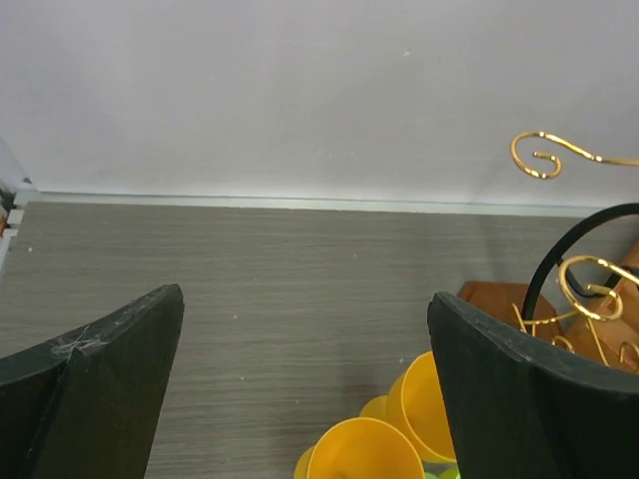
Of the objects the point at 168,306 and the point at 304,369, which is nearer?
the point at 168,306

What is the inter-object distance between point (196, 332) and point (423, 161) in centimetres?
35.5

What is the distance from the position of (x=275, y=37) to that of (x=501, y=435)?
1.302ft

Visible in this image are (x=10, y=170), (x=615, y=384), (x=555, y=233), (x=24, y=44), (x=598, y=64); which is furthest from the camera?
(x=555, y=233)

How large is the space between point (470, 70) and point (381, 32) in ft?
0.361

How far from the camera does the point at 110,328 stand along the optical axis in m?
0.100

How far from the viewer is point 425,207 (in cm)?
63.2

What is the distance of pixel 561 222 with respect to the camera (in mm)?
652

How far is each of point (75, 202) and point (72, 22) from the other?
0.837 ft

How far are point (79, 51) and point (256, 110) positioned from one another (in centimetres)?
17.8

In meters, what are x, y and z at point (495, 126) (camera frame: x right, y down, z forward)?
(0.211, -0.135, 0.525)

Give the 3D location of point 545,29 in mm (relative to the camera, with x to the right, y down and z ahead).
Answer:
(215, -201, 417)

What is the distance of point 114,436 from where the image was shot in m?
0.096

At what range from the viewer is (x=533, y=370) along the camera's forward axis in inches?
3.18

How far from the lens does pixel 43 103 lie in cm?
44.9

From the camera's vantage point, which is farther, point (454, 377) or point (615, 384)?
point (454, 377)

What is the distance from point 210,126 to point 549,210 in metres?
0.513

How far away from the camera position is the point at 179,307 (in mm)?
147

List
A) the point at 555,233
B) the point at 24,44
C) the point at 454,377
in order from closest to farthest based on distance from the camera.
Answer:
the point at 454,377, the point at 24,44, the point at 555,233

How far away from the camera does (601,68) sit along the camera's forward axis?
0.460 metres

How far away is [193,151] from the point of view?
52.7 centimetres

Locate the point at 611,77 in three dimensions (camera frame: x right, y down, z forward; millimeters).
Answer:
(314, -175, 471)

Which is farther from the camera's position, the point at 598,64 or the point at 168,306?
the point at 598,64
